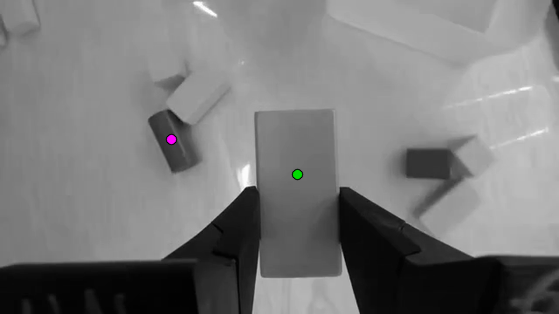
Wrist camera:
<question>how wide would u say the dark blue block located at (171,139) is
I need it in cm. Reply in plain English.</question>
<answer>From the image, the width of the dark blue block located at (171,139) is estimated at 2.9 centimeters.</answer>
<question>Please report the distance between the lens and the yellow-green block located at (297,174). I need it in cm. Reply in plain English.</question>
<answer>Looking through the camera, the yellow-green block located at (297,174) is about 10.6 centimeters away.</answer>
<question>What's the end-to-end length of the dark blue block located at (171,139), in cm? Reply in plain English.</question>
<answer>The span of the dark blue block located at (171,139) along its longest direction is 6.5 centimeters.</answer>
